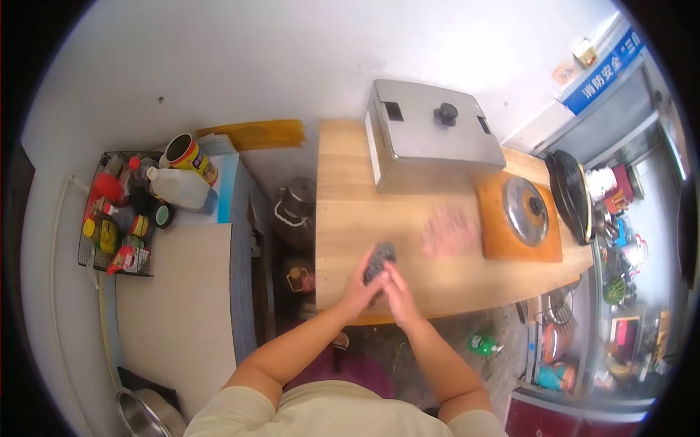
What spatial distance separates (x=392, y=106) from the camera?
449 millimetres

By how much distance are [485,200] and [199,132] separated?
3.222ft

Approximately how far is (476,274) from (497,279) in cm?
7.5

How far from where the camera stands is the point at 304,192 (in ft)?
2.692

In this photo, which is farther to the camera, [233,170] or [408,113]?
[233,170]

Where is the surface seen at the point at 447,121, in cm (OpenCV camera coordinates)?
(22.1, -25.7, 44.9)

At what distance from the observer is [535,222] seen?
611mm

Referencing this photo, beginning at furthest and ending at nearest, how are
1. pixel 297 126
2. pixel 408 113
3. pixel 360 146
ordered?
pixel 297 126 → pixel 360 146 → pixel 408 113

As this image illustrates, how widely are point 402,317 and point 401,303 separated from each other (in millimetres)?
25

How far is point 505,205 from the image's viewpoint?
59.8 centimetres

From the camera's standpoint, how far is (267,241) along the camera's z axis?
41.59 inches

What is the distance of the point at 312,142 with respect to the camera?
77.5cm

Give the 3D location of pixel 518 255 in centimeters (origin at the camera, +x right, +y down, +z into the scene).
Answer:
(49.9, 7.5, 54.3)

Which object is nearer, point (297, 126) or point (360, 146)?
point (360, 146)

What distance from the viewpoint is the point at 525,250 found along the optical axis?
55.3 cm

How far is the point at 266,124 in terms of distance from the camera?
653mm

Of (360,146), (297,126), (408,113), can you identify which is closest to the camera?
(408,113)

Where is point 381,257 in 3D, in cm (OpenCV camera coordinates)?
(5.3, 4.9, 41.7)

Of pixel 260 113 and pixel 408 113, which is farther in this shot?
pixel 260 113

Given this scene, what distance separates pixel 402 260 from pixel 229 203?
52.9 cm

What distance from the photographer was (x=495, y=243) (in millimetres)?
555

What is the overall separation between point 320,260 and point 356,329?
31.57 inches

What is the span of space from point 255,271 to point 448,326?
1132 millimetres
